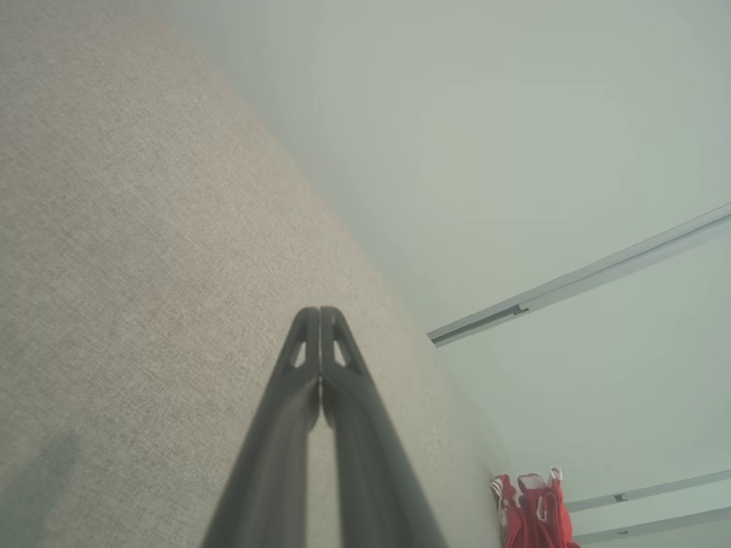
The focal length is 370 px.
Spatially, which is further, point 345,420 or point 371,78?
point 371,78

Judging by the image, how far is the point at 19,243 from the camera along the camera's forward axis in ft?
0.47

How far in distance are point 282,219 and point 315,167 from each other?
45.8cm

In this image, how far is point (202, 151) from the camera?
0.29 metres

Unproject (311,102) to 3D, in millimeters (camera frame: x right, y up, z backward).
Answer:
(-103, 322, -706)

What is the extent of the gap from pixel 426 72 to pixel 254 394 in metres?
0.65

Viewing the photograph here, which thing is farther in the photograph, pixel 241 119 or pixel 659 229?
pixel 659 229

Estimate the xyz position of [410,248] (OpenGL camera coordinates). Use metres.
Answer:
(0.099, 0.057, -0.864)

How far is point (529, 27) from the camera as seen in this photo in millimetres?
628

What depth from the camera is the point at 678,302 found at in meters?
0.91

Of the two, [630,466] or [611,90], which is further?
[630,466]

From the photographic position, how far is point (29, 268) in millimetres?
143

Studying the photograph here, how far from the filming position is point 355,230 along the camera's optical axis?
2.751 ft

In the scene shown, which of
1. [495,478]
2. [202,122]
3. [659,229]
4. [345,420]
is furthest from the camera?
[659,229]

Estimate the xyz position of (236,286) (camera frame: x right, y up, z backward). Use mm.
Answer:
(-87, -8, -245)

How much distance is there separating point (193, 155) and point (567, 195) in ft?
2.44

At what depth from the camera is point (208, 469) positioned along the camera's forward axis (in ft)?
0.57

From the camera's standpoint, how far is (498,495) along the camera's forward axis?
492 mm

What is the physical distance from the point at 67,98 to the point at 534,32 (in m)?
0.68

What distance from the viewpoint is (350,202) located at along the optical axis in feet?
2.65

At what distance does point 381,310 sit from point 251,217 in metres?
0.21

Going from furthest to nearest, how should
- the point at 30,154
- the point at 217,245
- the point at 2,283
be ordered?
the point at 217,245 → the point at 30,154 → the point at 2,283

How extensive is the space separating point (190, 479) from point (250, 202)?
0.21 m
